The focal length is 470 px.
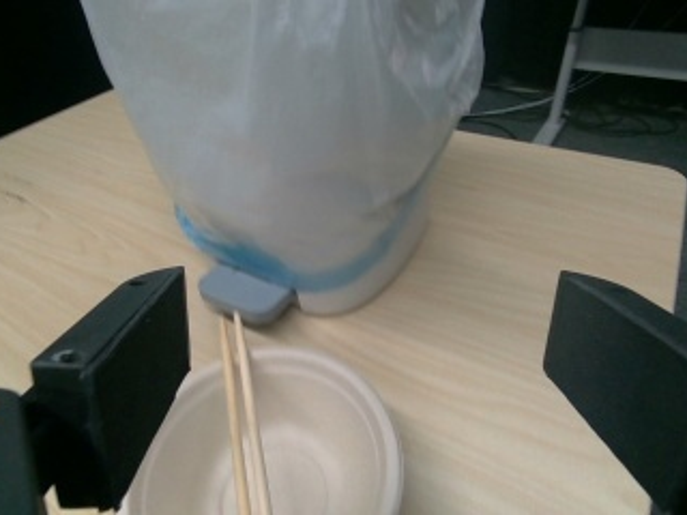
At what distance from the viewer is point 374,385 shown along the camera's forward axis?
29.6 centimetres

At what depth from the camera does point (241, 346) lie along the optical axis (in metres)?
0.264

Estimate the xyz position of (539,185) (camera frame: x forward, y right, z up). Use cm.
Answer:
(45.8, 18.9, 6.9)

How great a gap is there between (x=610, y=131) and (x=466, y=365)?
78.64 inches

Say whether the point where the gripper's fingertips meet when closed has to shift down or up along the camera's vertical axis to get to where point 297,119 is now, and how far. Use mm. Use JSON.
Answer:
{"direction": "up", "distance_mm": 71}

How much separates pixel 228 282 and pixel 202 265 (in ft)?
0.250

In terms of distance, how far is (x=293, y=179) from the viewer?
24.2 centimetres

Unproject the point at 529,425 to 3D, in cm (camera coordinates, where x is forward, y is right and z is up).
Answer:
(26.9, 10.5, -9.6)

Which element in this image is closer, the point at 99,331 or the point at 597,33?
the point at 99,331

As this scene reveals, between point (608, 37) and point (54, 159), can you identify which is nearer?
point (54, 159)

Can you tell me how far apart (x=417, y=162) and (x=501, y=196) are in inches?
8.29

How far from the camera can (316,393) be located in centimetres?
26.3

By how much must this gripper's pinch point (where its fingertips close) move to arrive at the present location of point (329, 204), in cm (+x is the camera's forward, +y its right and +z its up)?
(14.8, -1.1, 3.6)

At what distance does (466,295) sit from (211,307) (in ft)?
0.636

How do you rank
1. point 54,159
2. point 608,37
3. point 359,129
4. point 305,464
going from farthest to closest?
point 608,37 → point 54,159 → point 305,464 → point 359,129

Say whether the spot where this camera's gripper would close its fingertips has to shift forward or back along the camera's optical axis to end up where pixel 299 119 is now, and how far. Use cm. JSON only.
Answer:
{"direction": "forward", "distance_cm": 10.5}

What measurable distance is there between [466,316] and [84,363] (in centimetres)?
30.2

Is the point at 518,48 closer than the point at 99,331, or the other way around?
the point at 99,331

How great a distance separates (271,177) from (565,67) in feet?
6.177

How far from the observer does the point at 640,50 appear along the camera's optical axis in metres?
1.685

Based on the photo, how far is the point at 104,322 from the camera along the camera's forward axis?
0.072 metres

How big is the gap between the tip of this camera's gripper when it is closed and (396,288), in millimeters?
252

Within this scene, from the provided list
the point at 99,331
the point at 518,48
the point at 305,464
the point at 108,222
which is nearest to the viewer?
the point at 99,331

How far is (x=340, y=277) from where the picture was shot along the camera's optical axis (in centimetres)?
31.9

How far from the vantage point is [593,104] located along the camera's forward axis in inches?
83.78

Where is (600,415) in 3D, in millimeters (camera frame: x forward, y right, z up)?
(85, 46, -28)

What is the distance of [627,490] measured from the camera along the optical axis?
0.240 m
